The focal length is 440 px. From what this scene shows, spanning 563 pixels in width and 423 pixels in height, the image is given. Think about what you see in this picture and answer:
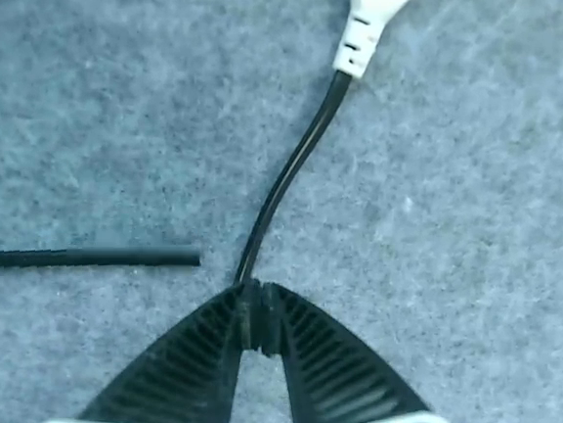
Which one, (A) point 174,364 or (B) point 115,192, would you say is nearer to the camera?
(A) point 174,364

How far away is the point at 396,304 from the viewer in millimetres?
144

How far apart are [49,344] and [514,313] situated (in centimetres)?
15.5

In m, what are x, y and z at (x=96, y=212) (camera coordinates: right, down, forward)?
(-0.058, 0.000, 0.141)

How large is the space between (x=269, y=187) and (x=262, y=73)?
0.034 meters

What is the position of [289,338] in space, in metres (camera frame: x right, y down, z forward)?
(0.002, 0.031, 0.106)

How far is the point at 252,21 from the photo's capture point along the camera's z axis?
130 mm

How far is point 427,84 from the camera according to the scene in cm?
13.2

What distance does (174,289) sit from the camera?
0.145 meters

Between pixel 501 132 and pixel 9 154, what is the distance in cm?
15.1

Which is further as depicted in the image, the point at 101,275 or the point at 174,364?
the point at 101,275

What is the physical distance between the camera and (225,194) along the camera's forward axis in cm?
13.9

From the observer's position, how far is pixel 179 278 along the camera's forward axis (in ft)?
0.473

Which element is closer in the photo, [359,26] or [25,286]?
[359,26]

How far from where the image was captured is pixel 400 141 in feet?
0.443

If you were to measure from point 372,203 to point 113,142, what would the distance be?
8.2 cm

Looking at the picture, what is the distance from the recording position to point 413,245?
0.141 m
